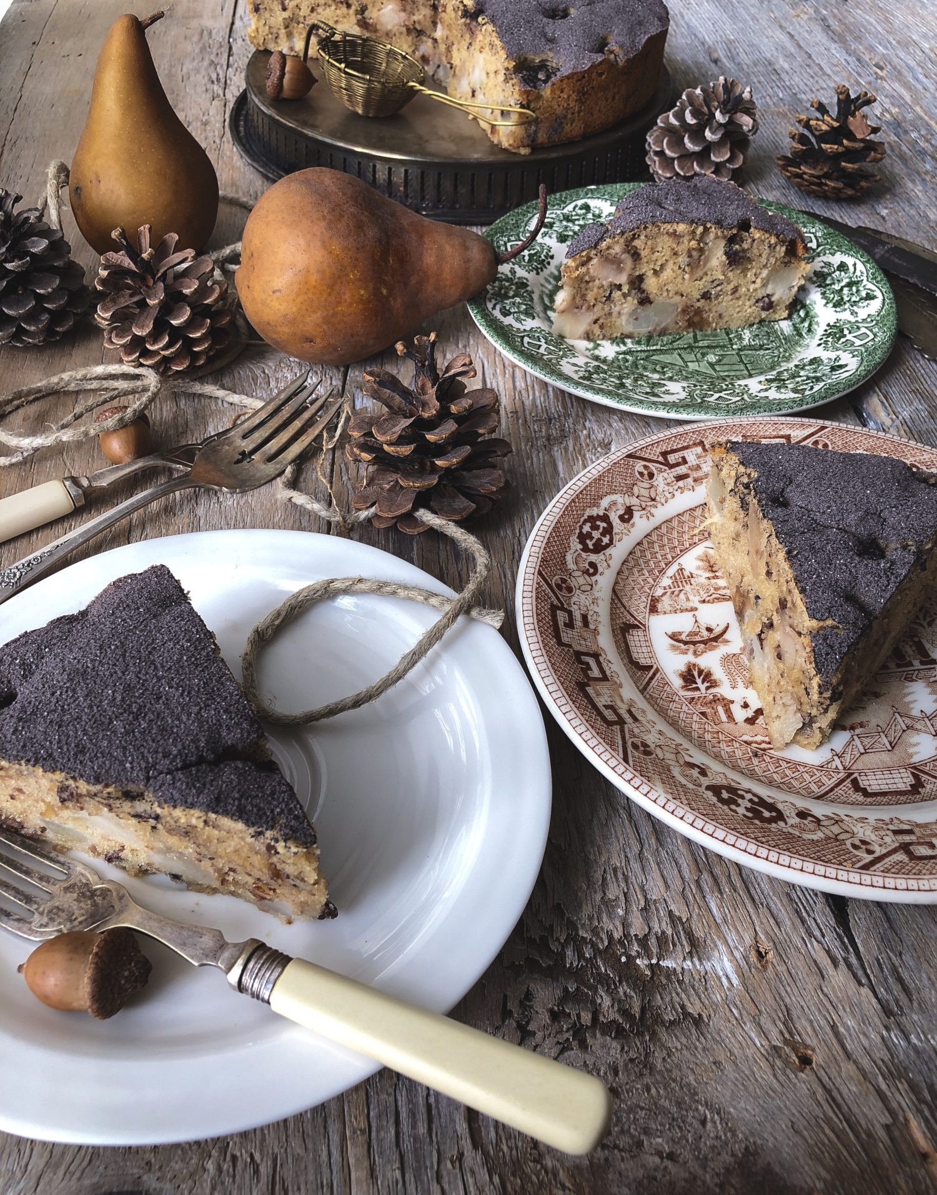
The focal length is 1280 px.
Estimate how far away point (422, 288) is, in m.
0.536
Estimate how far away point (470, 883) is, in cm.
37.4
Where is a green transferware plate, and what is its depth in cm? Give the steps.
Position in the image: (691, 359)
Edge pixels: (468, 305), (888, 348)
Apparent size = sqrt((888 - 468)^2 + (348 - 305)^2) = 422 px
True size ≈ 18.6 cm
Distance from the camera = focal length * true size / apparent size = 1280 * 18.6 / 422 = 56.4 cm
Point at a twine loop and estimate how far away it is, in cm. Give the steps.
Position in the image: (379, 589)
Edge pixels: (245, 694), (489, 563)
Apparent size = sqrt((489 - 245)^2 + (694 - 563)^2) = 277 px
True size ≈ 9.3 cm
Distance from the camera = focal length * true size / apparent size = 1280 * 9.3 / 277 = 43.0 cm
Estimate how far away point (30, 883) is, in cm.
38.0
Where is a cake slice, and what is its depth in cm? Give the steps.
Position in the image: (680, 263)
Edge pixels: (561, 287), (802, 239)
Apparent size = sqrt((802 - 561)^2 + (287 - 239)^2) = 246 px
True size ≈ 11.0 cm
Distance from the camera = focal length * true size / apparent size = 1280 * 11.0 / 246 = 57.2 cm
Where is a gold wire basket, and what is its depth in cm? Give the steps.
Position in the image: (386, 78)
Edge pixels: (305, 47), (527, 123)
Apparent size = sqrt((527 - 305)^2 + (123 - 47)^2) = 235 px
True size ≈ 11.4 cm
Distance from the camera = focal length * true size / apparent size = 1280 * 11.4 / 235 = 62.1 cm
